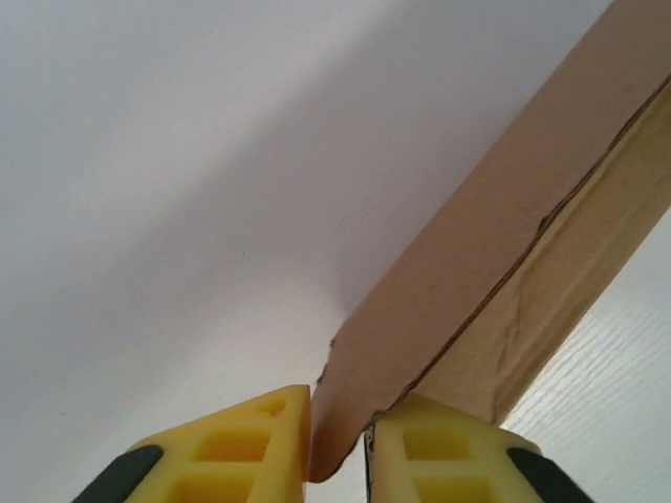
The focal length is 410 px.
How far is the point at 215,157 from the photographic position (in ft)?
0.693

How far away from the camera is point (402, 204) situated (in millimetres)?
210

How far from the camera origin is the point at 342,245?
0.684ft

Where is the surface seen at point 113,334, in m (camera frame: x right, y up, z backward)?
(-0.109, -0.042, -0.205)

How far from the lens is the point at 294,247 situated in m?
0.208

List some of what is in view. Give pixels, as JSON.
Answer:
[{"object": "box", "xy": [493, 252]}]

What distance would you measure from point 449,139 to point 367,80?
0.174 ft

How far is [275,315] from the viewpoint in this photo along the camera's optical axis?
20.6 centimetres

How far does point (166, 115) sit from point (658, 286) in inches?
10.55

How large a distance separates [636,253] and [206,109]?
234 millimetres

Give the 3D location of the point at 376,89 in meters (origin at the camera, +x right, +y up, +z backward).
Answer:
(0.024, 0.085, -0.214)

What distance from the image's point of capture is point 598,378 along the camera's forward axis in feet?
0.669

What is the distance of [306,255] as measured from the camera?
208 mm

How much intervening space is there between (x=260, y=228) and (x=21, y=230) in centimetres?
12.3

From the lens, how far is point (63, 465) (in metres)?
0.200
